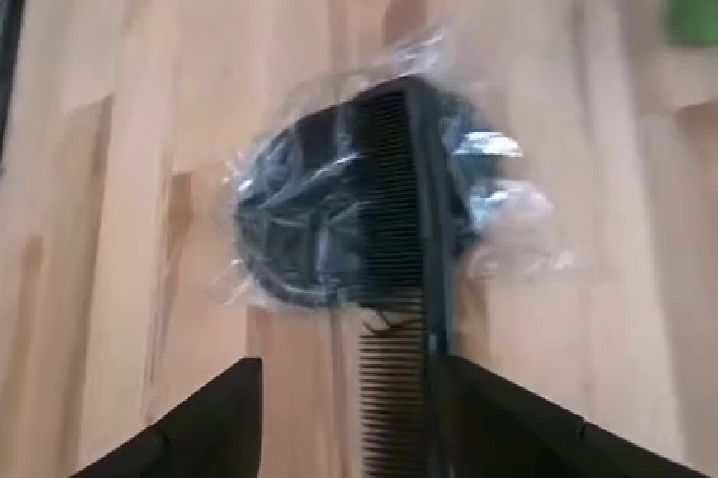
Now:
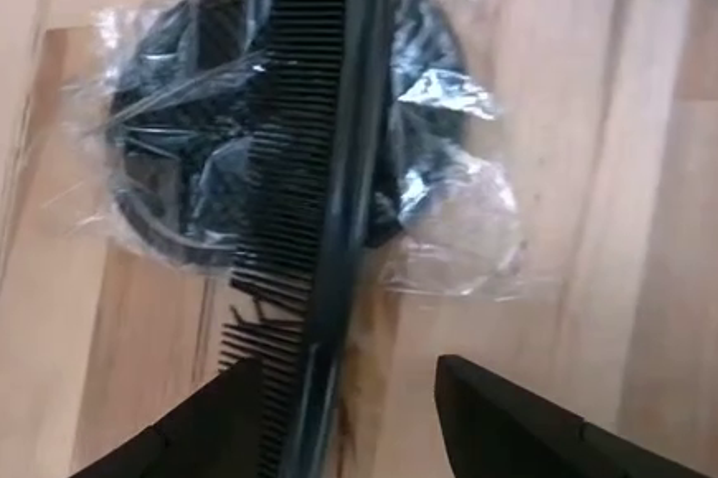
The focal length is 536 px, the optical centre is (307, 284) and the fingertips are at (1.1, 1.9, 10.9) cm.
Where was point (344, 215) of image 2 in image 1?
[434, 237]
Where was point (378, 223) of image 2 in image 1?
[460, 235]
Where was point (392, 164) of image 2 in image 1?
[460, 197]
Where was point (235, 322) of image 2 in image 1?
[368, 332]
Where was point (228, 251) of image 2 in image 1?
[348, 290]
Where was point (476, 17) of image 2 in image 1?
[491, 98]
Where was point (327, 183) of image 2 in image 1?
[418, 219]
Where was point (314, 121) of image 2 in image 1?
[400, 180]
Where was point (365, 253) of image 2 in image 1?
[454, 262]
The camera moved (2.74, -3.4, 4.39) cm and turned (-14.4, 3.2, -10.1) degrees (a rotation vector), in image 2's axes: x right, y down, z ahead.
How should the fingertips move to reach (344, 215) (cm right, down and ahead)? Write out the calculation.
Same point in image 1: (434, 237)
Lens distortion: small
Corrected for the turn = (434, 237) rotated by (14.4, -3.2, 10.1) degrees = (427, 119)
Parallax in y = 119 - 215 = -96 px
Pixels from centre = 119 - 284 = -165 px
Depth = (focal length * move down - pixels from centre * move ahead) / parallax = (536 * (-3.4) - (-165) * 4.39) / (-96) = (-1822.4 - (-724.35)) / (-96) = -1098.05 / (-96) = 11.4 cm
Right of the camera = (x - centre x) * depth / focal length = (344 - 307) * 11.4 / 536 = 0.8 cm
Down from the camera = (y - centre y) * depth / focal length = (215 - 284) * 11.4 / 536 = -1.5 cm
From the fingertips = (right, down, depth) - fingertips = (0.8, -1.5, 11.4) - (1.1, 1.9, 10.9) = (-0.3, -3.4, 0.5) cm
Between the fingers? no
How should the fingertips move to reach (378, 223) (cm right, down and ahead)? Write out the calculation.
Same point in image 1: (460, 235)
Lens distortion: small
Corrected for the turn = (460, 235) rotated by (14.4, -3.2, 10.1) degrees = (453, 122)
Parallax in y = 122 - 223 = -101 px
Pixels from centre = 122 - 284 = -162 px
Depth = (focal length * move down - pixels from centre * move ahead) / parallax = (536 * (-3.4) - (-162) * 4.39) / (-101) = (-1822.4 - (-711.18)) / (-101) = -1111.22 / (-101) = 11.0 cm
Right of the camera = (x - centre x) * depth / focal length = (378 - 307) * 11.0 / 536 = 1.5 cm
Down from the camera = (y - centre y) * depth / focal length = (223 - 284) * 11.0 / 536 = -1.3 cm
From the fingertips = (right, down, depth) - fingertips = (1.5, -1.3, 11.0) - (1.1, 1.9, 10.9) = (0.4, -3.2, 0.1) cm
Between the fingers? no
